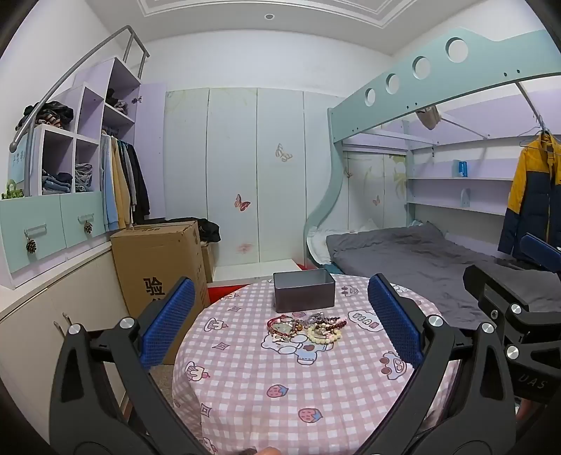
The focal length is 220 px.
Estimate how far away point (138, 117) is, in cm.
129.4
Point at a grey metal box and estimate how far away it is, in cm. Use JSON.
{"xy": [306, 289], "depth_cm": 46.6}
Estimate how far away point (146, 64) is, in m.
1.326
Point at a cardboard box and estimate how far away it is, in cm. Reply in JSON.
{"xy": [207, 247], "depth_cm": 133.6}
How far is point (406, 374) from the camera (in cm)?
22.8
